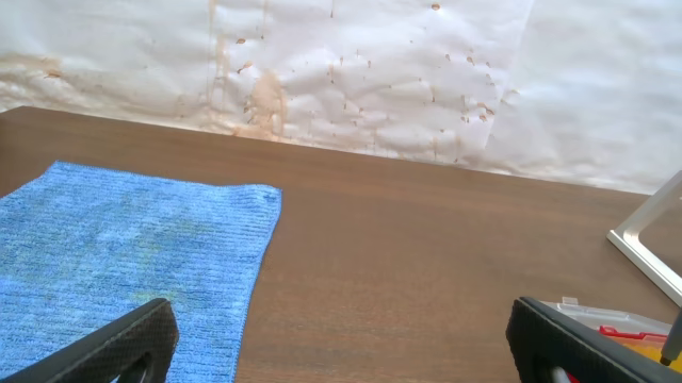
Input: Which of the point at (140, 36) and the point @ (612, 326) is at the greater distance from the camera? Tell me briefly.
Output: The point at (140, 36), by depth.
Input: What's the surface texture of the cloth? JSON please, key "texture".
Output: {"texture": "ribbed"}
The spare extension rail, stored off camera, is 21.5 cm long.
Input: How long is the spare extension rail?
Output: The spare extension rail is 21.5 cm long.
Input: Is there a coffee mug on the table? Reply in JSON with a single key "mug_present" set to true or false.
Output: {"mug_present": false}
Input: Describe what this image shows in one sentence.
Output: A gripper's two dark fingers reach over a brown wooden table with a blue cloth on the left, a clear, red and yellow plastic item at the lower right, a silver-grey frame at the right edge, and a stained white sheet behind.
